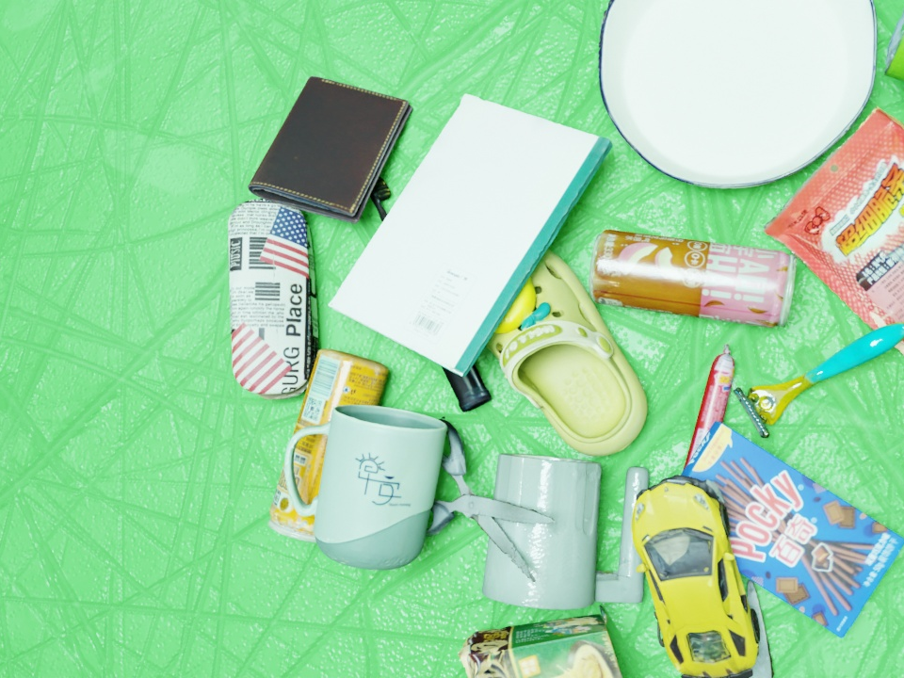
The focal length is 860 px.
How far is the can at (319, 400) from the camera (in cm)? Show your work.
Edges: (355, 355), (297, 539)
Physical size ~ 15.3 cm
Size in the image = sqrt((355 - 297)**2 + (539 - 355)**2) = 193 px
Distance from the camera = focal length * physical size / size in the image = 860 * 15.3 / 193 = 68.2 cm
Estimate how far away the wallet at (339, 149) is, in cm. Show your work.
Edges: (358, 87), (303, 210)
Physical size ~ 11.1 cm
Size in the image = sqrt((358 - 303)**2 + (210 - 87)**2) = 135 px
Distance from the camera = focal length * physical size / size in the image = 860 * 11.1 / 135 = 70.7 cm
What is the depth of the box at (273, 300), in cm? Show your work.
Edges: (269, 202), (276, 398)
Physical size ~ 15.8 cm
Size in the image = sqrt((276 - 269)**2 + (398 - 202)**2) = 196 px
Distance from the camera = focal length * physical size / size in the image = 860 * 15.8 / 196 = 69.3 cm
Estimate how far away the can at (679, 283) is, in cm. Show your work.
Edges: (592, 264), (792, 291)
Physical size ~ 15.2 cm
Size in the image = sqrt((792 - 592)**2 + (291 - 264)**2) = 202 px
Distance from the camera = focal length * physical size / size in the image = 860 * 15.2 / 202 = 64.7 cm
